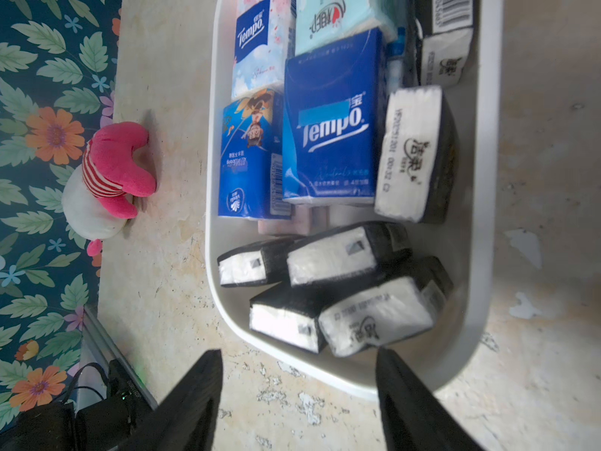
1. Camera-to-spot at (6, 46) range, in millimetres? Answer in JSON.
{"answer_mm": 401}
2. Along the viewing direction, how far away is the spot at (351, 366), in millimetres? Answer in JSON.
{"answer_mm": 121}
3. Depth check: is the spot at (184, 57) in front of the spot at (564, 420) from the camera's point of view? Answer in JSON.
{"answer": false}
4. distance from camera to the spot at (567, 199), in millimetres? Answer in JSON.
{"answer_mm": 121}
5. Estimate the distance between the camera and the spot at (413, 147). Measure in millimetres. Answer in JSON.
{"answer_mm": 99}
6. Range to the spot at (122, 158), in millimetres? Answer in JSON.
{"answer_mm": 320}
